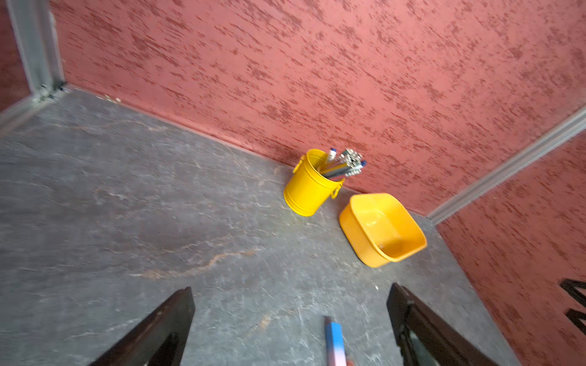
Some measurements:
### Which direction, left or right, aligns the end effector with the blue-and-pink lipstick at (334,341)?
The blue-and-pink lipstick at (334,341)? right.

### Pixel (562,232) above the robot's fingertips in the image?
Yes.

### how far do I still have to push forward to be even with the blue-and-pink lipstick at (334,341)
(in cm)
That'd be 11.4 cm.

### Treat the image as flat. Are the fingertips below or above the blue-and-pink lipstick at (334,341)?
In the image, the fingertips are above the blue-and-pink lipstick at (334,341).

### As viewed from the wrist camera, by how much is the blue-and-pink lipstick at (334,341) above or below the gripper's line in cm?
Just 25.6 cm down.

